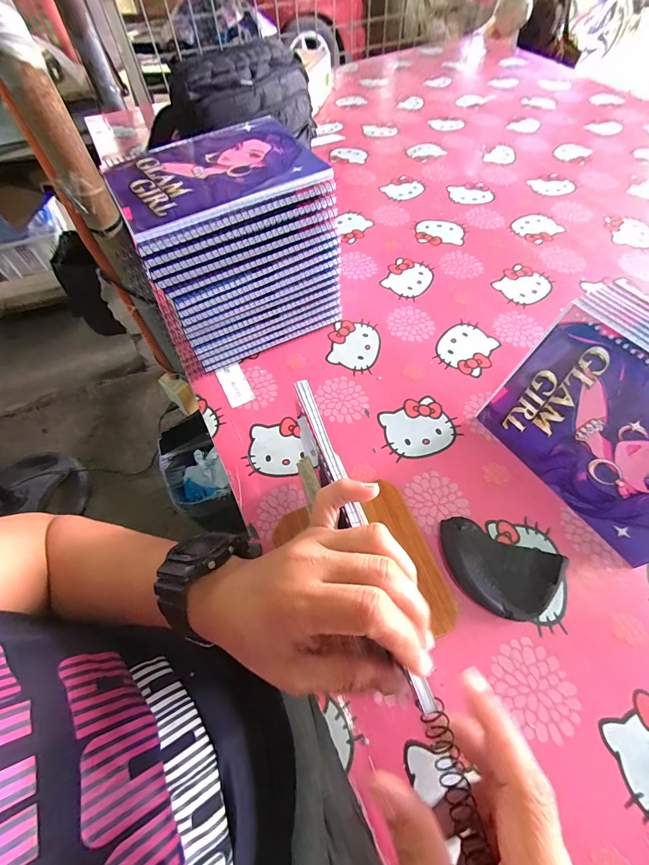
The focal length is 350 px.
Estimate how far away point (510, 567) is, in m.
0.29
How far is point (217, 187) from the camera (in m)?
0.34
